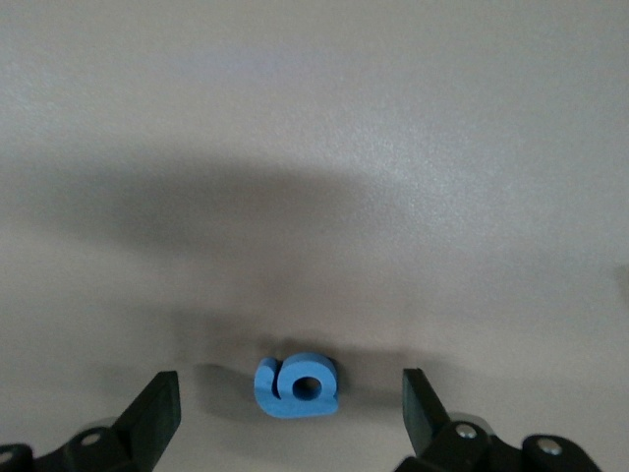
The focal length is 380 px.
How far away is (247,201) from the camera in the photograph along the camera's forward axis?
0.480ft

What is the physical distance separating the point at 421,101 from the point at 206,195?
0.290 feet

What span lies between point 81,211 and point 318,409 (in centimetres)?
12.1

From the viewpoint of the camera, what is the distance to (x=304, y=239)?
0.148m

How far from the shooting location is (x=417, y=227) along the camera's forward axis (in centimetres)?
14.9

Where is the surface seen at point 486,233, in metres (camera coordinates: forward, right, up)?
(0.149, 0.067, 0.002)

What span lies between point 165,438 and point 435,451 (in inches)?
3.73

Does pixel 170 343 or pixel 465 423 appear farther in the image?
pixel 170 343

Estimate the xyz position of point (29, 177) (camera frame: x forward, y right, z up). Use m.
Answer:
(0.144, -0.109, 0.023)

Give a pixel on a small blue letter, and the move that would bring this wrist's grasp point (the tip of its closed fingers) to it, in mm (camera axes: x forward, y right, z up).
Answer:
(296,385), offset (-8, 2, -1)

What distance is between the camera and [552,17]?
0.139m

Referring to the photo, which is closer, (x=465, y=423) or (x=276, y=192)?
(x=465, y=423)

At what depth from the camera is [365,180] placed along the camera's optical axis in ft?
0.479

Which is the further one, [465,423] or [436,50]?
[436,50]

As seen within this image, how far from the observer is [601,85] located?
0.142 metres

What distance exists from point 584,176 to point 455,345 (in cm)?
8.3

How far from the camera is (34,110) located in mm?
141

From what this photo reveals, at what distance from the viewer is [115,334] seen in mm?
152
